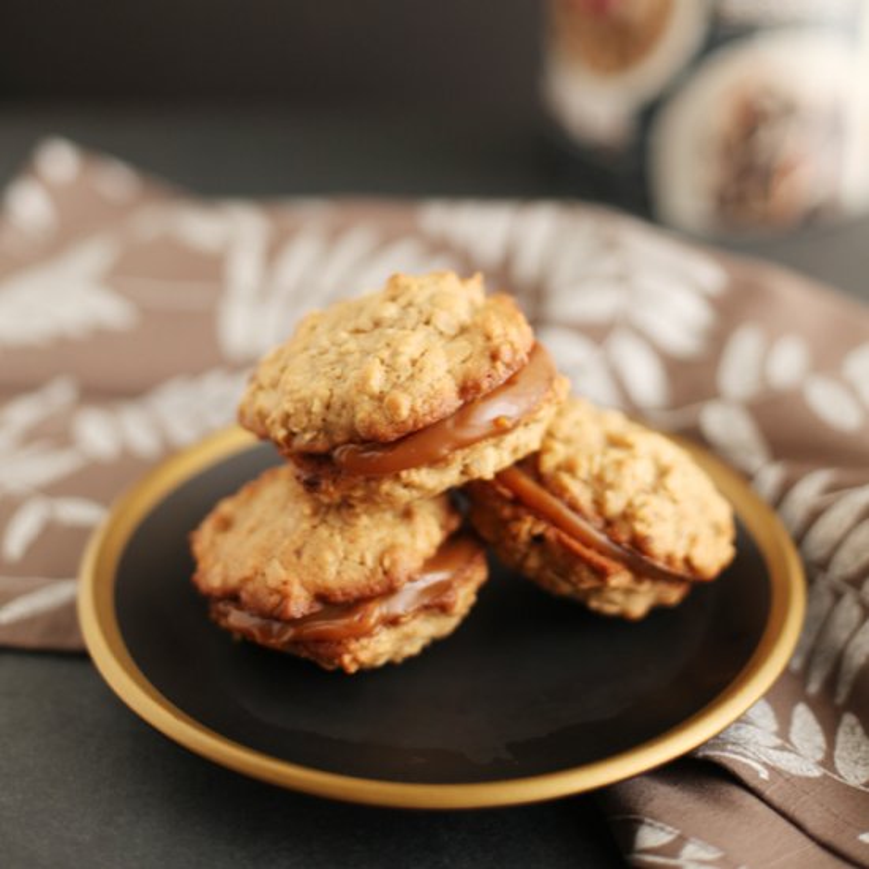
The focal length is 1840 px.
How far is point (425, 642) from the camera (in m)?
0.426
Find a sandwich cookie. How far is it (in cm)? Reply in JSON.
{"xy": [406, 392], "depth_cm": 39.5}
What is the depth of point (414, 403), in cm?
39.3
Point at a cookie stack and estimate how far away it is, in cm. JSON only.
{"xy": [402, 462], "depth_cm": 39.5}
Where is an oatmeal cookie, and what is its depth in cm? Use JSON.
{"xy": [607, 515], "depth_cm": 42.2}
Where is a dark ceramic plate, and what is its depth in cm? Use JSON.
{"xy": [458, 689], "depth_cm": 41.8}
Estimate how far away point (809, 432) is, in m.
0.516
